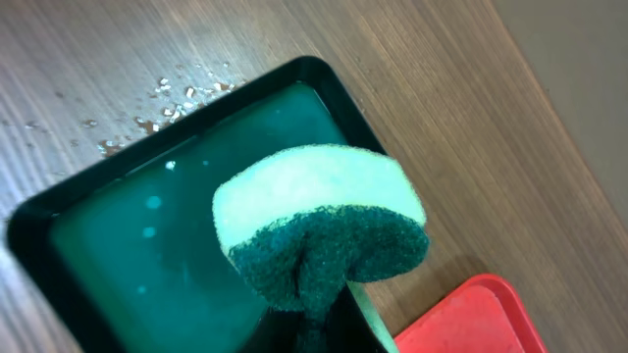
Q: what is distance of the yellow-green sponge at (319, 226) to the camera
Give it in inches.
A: About 2.3in.
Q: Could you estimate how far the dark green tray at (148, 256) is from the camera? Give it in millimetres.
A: About 256mm.
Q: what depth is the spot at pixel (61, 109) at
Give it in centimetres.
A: About 25.6cm.
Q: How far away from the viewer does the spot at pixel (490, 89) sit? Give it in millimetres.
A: About 393mm.
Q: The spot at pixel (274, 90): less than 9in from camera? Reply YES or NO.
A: NO.
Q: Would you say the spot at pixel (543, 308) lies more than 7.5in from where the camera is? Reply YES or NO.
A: YES.
